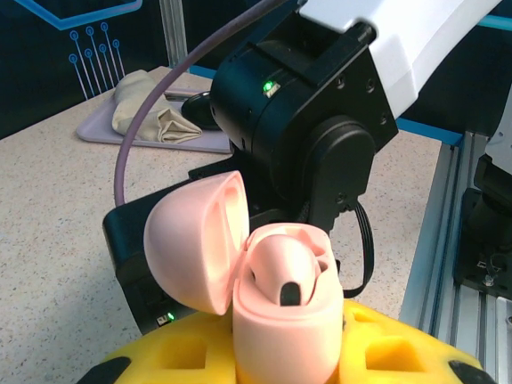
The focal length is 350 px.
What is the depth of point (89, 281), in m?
0.40
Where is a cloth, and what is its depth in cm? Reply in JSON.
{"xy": [165, 125], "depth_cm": 59.6}
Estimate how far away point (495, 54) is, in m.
0.62
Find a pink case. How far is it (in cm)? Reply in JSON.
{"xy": [203, 257], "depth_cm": 5.5}
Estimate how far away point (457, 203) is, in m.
0.55
